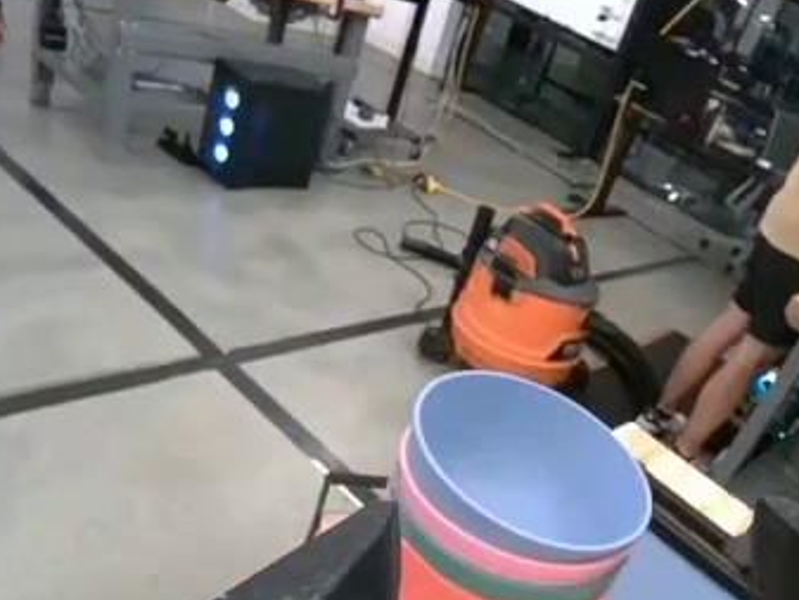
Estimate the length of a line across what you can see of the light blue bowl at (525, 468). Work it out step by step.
Actual size ≈ 14.4 cm
Opposite edges: (415, 409), (642, 533)
Apparent size = sqrt((642 - 415)^2 + (533 - 409)^2) = 259 px
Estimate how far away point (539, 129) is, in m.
4.96
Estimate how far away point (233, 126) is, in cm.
293.7
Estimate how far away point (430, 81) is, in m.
4.64
